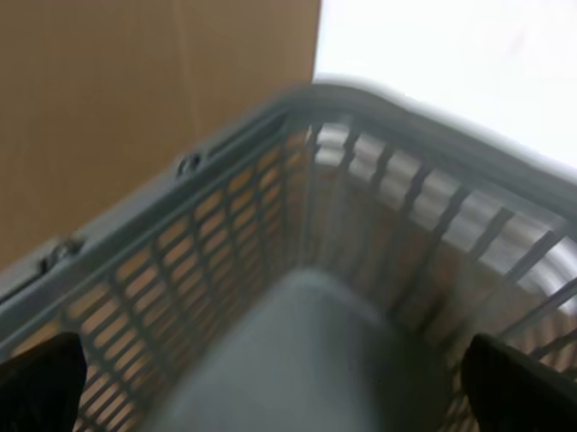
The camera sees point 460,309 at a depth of 39.0 centimetres.
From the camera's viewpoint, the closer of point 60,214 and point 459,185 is point 459,185.
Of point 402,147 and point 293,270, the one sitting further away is point 293,270.
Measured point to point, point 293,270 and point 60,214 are 27.0 centimetres apart.
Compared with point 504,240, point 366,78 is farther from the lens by 18.5 centimetres.
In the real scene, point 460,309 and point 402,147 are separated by 17.5 centimetres, point to point.
